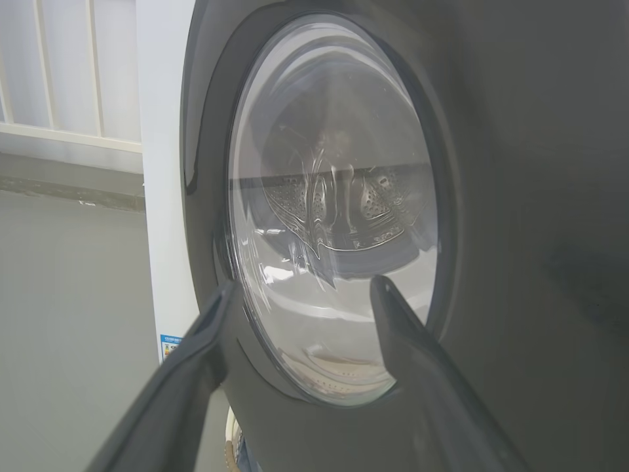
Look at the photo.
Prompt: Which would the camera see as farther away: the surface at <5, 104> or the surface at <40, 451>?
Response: The surface at <5, 104>

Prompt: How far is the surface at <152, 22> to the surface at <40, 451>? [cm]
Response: 64.7 cm

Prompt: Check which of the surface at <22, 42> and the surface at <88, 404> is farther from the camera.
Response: The surface at <22, 42>

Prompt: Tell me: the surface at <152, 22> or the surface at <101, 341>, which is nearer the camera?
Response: The surface at <152, 22>

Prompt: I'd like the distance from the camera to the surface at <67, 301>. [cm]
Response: 79.2 cm

